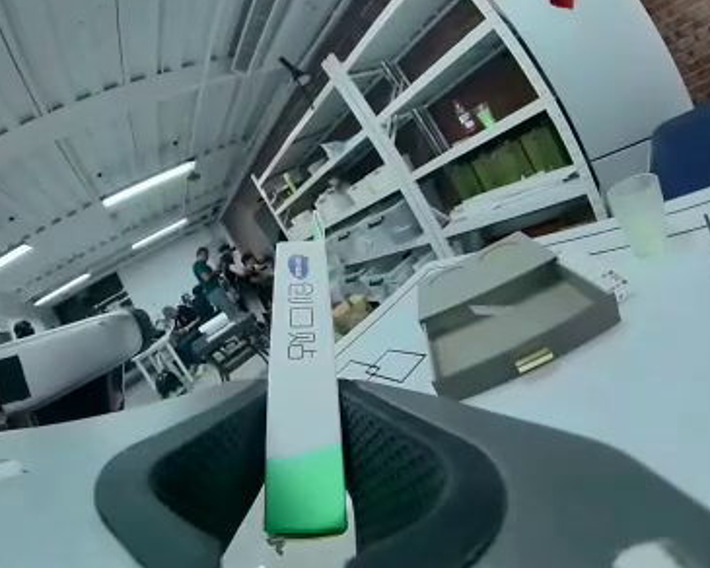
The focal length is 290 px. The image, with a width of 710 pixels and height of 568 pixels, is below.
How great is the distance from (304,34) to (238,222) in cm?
393.8

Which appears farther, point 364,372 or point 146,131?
point 146,131

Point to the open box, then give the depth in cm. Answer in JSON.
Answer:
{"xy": [512, 314], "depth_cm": 44.0}

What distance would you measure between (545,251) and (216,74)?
2.739m

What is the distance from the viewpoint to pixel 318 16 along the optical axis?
5.783ft

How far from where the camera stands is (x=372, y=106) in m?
2.242

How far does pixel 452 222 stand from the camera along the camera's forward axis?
1827 millimetres

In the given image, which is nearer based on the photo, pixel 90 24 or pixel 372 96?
pixel 90 24

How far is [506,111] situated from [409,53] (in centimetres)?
83.7

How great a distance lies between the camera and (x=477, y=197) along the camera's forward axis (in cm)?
175.2

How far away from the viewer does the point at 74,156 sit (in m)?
1.831

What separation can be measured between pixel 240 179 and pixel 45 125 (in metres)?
3.386

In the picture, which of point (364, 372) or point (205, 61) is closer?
point (364, 372)

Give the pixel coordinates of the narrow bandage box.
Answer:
(300,390)

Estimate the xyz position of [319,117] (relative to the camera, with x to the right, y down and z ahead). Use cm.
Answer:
(-25.9, -136.9, 216.9)

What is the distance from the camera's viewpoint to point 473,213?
65.88 inches

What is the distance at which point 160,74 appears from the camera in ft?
5.472

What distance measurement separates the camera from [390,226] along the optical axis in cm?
207.4

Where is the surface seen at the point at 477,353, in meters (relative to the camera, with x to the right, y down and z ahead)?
(0.172, 0.099, 0.414)
